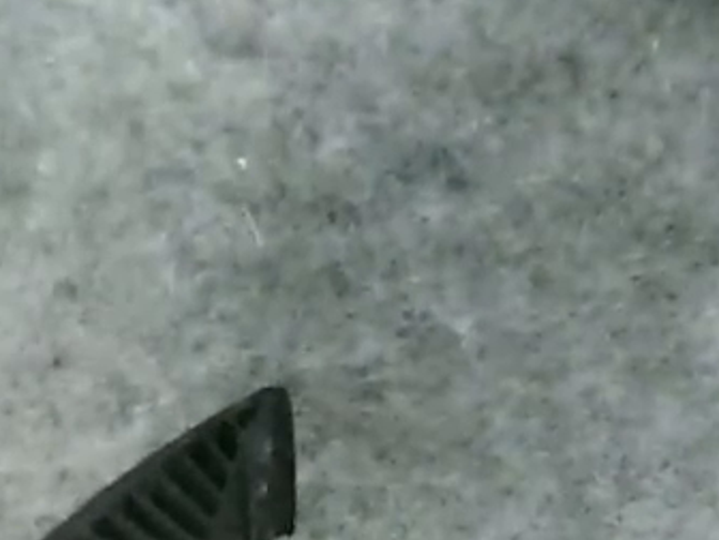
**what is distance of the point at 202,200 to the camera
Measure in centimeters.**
12.0 cm from the camera.

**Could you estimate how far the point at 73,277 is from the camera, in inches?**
Roughly 4.8 in.

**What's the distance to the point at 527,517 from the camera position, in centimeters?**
13.1 cm or so.

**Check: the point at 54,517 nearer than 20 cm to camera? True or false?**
true

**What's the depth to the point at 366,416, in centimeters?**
It's 12.7 cm away.

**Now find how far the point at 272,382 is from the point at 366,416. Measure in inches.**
About 0.5 in, straight-line.

